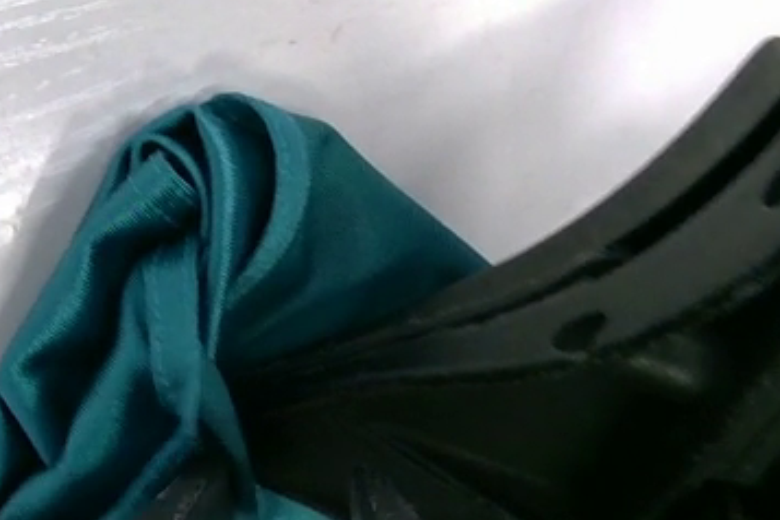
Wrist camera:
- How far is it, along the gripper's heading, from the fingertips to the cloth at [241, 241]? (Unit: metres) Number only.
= 0.028
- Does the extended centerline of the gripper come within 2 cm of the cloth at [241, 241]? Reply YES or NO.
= NO
